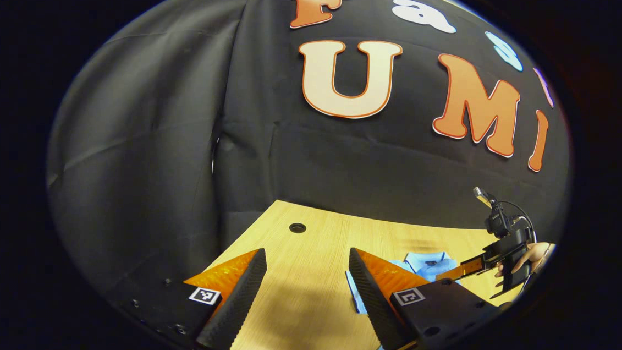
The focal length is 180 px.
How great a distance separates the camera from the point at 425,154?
0.451 meters

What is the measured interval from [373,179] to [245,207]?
18.62 inches

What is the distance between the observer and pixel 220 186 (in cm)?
55.4

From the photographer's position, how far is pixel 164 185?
13.93 inches

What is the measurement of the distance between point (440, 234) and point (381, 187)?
1.118ft

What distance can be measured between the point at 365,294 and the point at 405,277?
3.0 cm

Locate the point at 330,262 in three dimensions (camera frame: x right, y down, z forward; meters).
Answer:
(0.053, 0.262, 0.409)

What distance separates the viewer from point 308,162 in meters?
0.595

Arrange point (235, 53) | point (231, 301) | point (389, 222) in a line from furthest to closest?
point (389, 222) → point (235, 53) → point (231, 301)

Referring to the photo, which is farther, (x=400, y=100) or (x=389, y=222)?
(x=389, y=222)

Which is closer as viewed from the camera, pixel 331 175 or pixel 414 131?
pixel 414 131

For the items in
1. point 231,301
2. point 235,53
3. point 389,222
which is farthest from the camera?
point 389,222

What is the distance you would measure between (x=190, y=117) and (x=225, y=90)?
16.8 centimetres

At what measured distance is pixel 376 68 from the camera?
0.402 m

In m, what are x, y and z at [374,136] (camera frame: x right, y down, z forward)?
(0.192, -0.133, 0.494)

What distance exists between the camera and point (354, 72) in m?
0.438

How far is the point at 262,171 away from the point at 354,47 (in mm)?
585

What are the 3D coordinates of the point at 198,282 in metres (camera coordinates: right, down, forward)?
(-0.072, 0.079, 0.075)

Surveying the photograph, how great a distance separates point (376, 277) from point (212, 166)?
0.567m

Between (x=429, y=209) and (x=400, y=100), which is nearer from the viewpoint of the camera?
(x=400, y=100)

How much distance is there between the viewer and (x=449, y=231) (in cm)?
51.4

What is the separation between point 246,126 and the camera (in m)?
0.536

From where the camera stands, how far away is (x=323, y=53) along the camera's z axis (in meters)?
0.440
